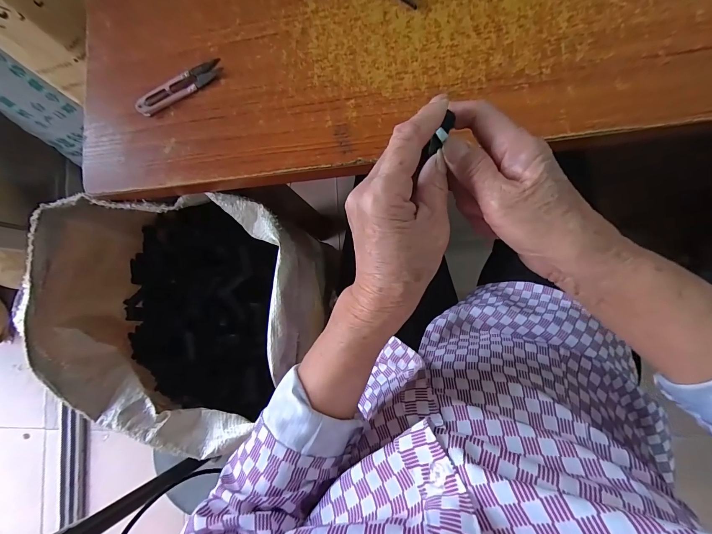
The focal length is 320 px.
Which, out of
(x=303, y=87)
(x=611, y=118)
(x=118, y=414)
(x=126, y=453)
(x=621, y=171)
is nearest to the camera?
(x=611, y=118)

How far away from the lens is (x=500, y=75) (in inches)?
12.14

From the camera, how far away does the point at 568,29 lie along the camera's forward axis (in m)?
0.301

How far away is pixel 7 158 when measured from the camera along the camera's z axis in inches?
37.64

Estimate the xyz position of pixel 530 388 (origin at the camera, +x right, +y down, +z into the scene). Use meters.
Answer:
(0.144, 0.100, 0.267)

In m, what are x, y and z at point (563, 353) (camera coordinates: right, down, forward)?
(0.200, 0.083, 0.312)

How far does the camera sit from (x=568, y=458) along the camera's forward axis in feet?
0.698

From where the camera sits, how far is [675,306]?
0.179m

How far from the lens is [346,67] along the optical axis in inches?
13.12

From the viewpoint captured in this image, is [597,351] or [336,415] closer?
[336,415]

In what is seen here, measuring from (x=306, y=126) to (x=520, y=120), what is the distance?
0.207 m

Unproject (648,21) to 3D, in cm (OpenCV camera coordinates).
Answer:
(26.3, -22.1, 29.1)

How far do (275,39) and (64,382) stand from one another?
18.32 inches

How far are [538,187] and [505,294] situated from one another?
247 millimetres

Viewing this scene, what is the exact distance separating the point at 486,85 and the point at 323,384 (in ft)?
1.015

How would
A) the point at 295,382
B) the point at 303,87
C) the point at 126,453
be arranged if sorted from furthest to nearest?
1. the point at 126,453
2. the point at 303,87
3. the point at 295,382

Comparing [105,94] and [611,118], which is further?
[105,94]

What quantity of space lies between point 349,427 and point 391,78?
32.5 cm

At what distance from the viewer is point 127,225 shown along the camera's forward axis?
1.573ft

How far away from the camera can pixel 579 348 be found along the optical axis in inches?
13.49

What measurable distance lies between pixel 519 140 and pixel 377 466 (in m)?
0.231

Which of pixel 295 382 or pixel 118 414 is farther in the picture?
pixel 118 414

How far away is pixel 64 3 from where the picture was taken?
0.471m
